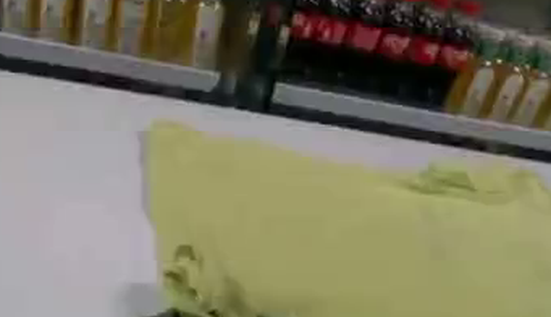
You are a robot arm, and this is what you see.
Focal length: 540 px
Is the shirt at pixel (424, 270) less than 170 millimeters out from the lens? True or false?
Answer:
False
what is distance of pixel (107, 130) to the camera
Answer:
Somewhere near 42.5 centimeters.
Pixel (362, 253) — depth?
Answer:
Its depth is about 35.4 centimeters.
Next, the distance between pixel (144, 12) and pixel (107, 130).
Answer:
That's roughly 65.9 centimeters.
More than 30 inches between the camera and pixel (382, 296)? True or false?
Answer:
False
